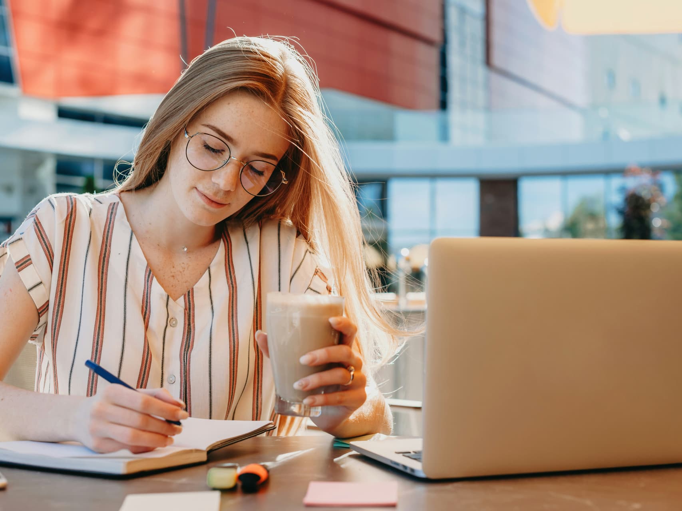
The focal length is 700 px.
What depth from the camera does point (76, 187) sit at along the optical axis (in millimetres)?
12797

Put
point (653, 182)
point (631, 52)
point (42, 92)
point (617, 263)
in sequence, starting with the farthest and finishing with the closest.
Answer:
point (631, 52)
point (653, 182)
point (42, 92)
point (617, 263)

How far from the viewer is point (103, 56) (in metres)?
7.51

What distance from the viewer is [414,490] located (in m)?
0.79

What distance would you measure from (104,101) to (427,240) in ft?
23.6

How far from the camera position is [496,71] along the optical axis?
17.4m

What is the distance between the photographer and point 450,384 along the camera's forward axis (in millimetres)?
785

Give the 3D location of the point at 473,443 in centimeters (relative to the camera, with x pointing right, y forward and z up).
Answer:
(15, 80, -22)

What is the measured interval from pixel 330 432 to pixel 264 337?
0.24m

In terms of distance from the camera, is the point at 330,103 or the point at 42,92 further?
the point at 330,103

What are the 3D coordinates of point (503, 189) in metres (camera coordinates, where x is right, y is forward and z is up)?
(3.57, 15.30, 1.45)

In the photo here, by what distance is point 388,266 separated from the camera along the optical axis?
8736 millimetres

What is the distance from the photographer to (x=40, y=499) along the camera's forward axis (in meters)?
0.75

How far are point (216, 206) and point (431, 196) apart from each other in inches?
563

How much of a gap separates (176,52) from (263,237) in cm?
668

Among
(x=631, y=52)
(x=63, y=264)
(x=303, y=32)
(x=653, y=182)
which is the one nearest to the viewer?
(x=63, y=264)

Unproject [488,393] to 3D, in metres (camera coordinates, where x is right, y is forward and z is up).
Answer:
(0.17, 0.80, -0.16)

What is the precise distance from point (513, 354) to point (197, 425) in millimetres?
523

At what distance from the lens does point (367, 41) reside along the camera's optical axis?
1261cm

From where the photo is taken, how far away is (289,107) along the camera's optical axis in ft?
4.71

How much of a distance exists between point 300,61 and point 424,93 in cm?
1377

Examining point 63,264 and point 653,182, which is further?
point 653,182
